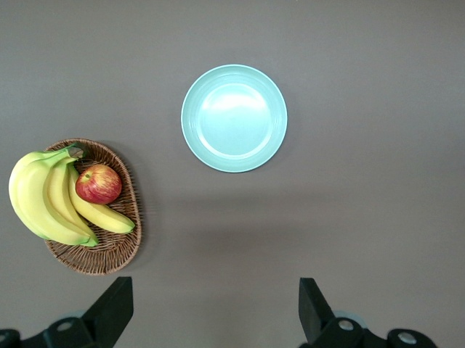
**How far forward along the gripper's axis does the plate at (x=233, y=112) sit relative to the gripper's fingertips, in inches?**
About 15 inches

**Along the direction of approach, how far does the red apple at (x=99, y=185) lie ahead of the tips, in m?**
About 0.34 meters

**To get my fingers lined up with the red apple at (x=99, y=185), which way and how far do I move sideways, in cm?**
23 centimeters to the left

